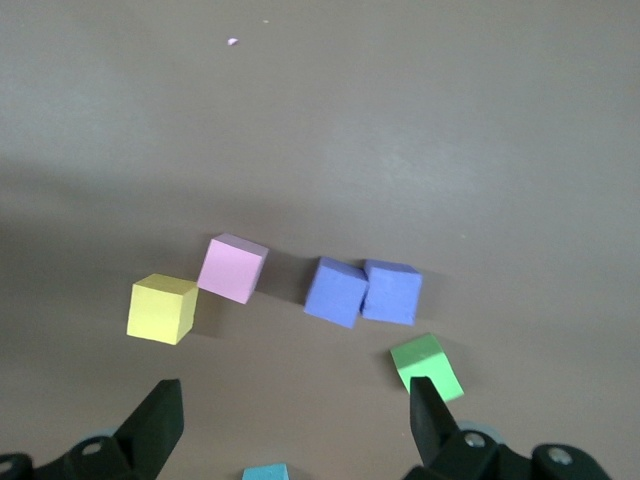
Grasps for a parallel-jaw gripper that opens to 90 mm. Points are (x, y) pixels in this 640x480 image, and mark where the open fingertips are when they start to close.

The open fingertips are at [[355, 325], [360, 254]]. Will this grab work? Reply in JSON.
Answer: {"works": true}

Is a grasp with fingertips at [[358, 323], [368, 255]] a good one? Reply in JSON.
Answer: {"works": true}

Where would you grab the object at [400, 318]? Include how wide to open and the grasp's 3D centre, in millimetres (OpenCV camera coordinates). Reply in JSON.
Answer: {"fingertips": [[356, 326], [363, 254]], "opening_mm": 90, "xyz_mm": [45, 59, 470]}

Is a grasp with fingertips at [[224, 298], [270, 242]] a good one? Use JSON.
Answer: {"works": true}

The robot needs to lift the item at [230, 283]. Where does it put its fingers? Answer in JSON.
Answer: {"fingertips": [[204, 254], [267, 277]]}

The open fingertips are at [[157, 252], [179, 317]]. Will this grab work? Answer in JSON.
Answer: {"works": false, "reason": "finger_hits_object"}

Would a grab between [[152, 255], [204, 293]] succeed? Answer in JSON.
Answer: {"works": false, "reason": "slips"}

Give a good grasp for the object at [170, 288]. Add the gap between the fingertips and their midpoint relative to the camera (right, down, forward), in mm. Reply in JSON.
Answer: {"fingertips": [[142, 273], [198, 305]], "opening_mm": 78, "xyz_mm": [-187, 59, 474]}

